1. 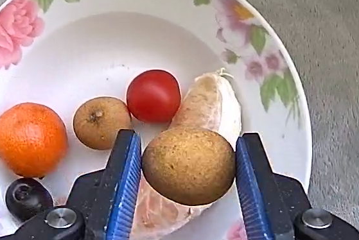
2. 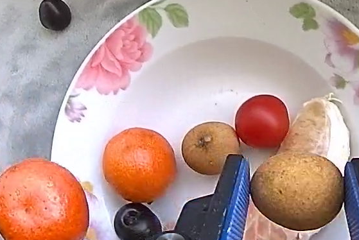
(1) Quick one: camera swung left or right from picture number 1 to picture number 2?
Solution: left
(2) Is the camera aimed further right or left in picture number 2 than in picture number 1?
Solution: left
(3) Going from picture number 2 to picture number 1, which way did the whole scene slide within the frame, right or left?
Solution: left
